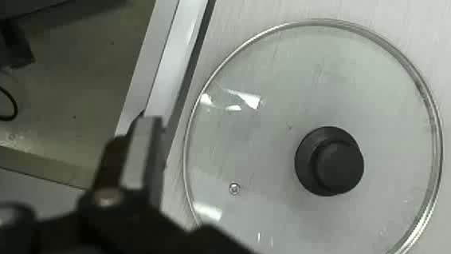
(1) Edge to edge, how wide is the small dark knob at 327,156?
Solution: It measures about 6 cm.
